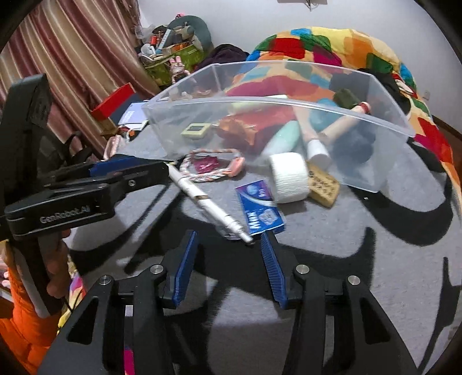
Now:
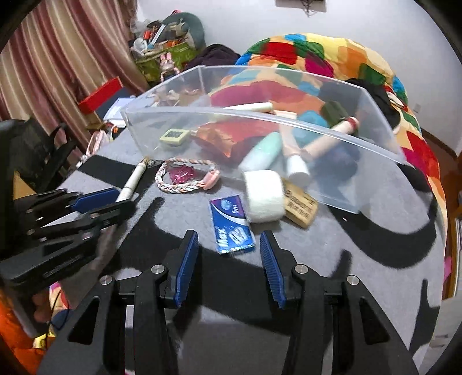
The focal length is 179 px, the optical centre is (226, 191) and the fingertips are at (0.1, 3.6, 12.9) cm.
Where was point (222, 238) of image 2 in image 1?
[252, 221]
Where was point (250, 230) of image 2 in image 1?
[278, 211]
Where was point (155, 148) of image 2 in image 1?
[177, 142]
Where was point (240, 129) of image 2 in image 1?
[260, 119]
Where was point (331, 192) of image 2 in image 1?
[350, 173]
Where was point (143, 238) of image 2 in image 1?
[170, 228]
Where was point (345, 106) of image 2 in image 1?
[356, 93]
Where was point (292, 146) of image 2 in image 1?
[311, 131]
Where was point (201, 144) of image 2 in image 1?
[223, 135]
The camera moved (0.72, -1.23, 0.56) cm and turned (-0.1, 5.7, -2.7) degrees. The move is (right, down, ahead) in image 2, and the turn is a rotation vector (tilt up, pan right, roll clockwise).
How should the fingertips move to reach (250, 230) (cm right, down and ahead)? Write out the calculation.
Match in image 1: (278, 211)
Lens distortion: small
Without the rotation = (278, 211) rotated by (0.1, -5.7, 2.7) degrees = (258, 212)
Disparity in y = 212 - 230 = -18 px
Pixels from centre = 212 - 191 = 21 px
Depth = (focal length × move down - pixels from centre × move ahead) / disparity = (179 × (-1.23) - 21 × 0.56) / (-18) = (-220.17 - 11.76) / (-18) = -231.93 / (-18) = 12.9 cm
Right of the camera = (x - centre x) × depth / focal length = (250 - 226) × 12.9 / 179 = 1.7 cm
Down from the camera = (y - centre y) × depth / focal length = (230 - 191) × 12.9 / 179 = 2.8 cm
From the fingertips = (right, down, depth) - fingertips = (1.7, 2.8, 12.9) - (0.1, 3.6, 12.9) = (1.6, -0.8, 0.0) cm
Between the fingers? yes
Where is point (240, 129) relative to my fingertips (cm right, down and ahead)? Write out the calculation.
Match in image 1: (260, 119)
Lens distortion: too large to triangulate
Depth ≈ 12.1 cm
Right of the camera ≈ 1.0 cm
Down from the camera ≈ -4.4 cm
From the fingertips = (right, down, depth) - fingertips = (1.0, -4.4, 12.1) - (0.1, 3.6, 12.9) = (0.9, -8.0, -0.8) cm
Between the fingers? no
